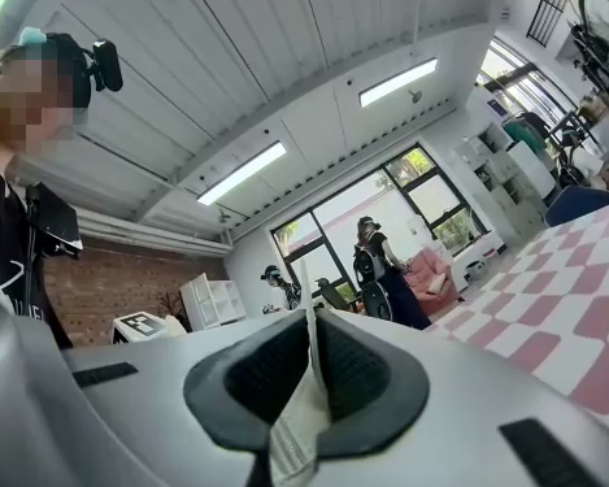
Camera-to-point (257, 216) range? I need it in cm. Just the number. -> 392
Camera-to-point (481, 194) range? I need it in cm. Just the number. -> 250
Camera-to-point (296, 33) range? I need it in cm. Just the number. -> 117
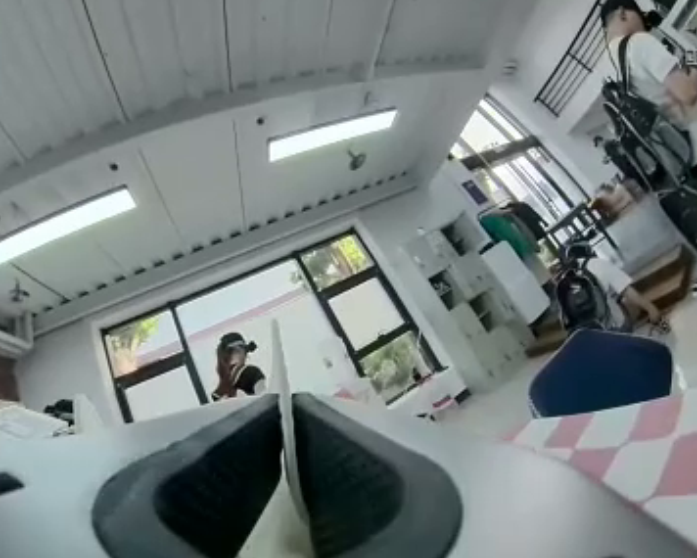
Camera-to-point (496, 26) range? I need it in cm. Just the number. -> 245
Camera-to-point (214, 367) range? I need it in cm. Just the number. -> 319
Camera-to-point (513, 384) range? I need it in cm. Just the number. -> 309
